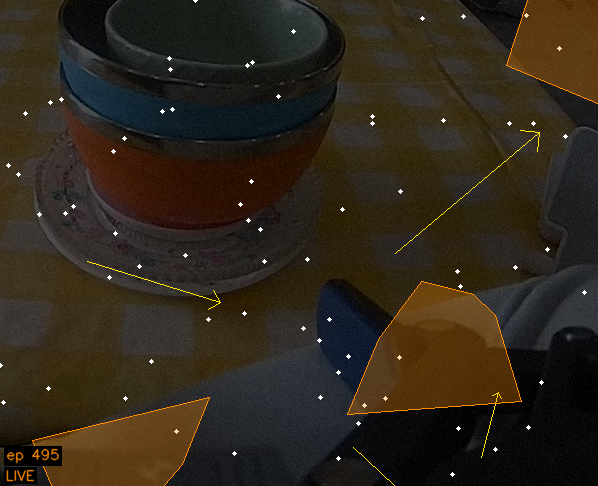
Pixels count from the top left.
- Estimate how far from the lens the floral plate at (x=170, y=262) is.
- 296 mm
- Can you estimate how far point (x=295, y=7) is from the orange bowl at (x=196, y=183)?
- 102 mm
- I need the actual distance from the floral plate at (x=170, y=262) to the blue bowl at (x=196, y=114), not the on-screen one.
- 83 mm
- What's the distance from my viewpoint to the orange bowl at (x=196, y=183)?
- 260 mm
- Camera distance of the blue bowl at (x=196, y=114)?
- 239 mm
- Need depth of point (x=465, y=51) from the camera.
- 574 mm
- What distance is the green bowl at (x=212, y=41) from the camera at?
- 302 mm
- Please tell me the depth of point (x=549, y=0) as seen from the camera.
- 2108 mm
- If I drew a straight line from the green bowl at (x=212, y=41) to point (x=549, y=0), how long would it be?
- 2182 mm
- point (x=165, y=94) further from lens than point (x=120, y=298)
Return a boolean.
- false
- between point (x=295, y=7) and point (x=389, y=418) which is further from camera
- point (x=295, y=7)
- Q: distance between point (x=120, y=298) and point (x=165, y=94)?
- 106 mm
